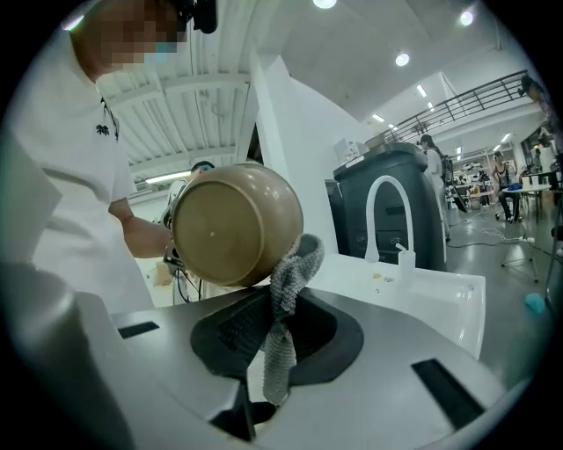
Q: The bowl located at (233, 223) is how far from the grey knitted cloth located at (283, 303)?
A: 0.065 m
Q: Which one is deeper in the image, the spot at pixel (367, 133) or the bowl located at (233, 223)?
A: the spot at pixel (367, 133)
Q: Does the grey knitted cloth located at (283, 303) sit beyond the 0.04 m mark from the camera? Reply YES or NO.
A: YES
